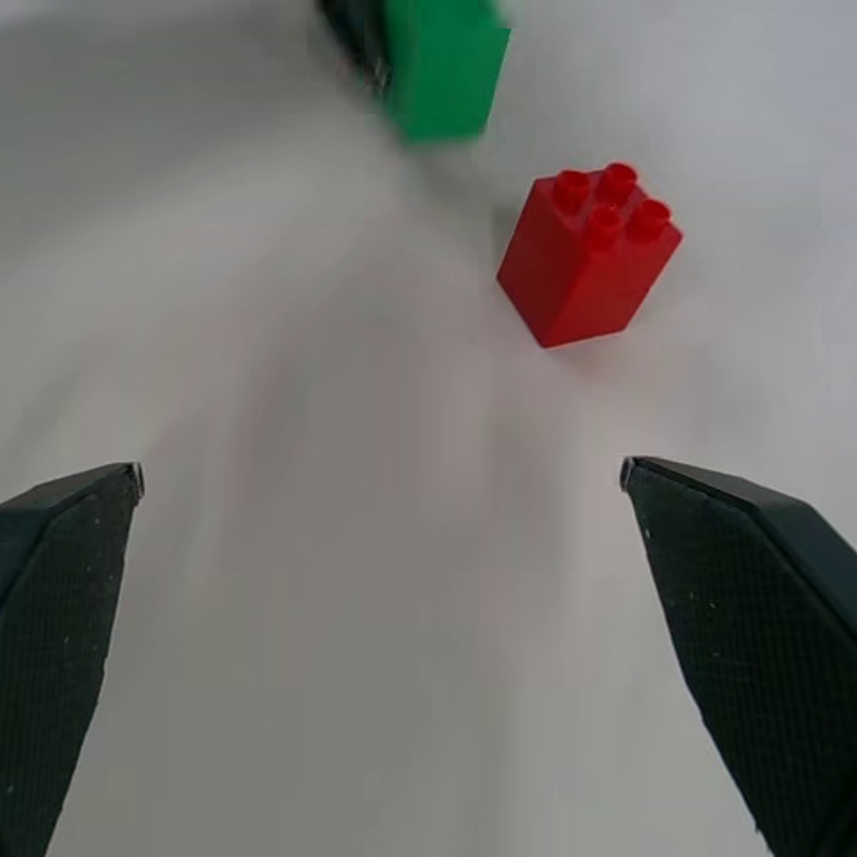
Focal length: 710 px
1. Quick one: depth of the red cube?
approx. 17.8 centimeters
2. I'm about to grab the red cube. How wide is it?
approx. 4.1 centimeters
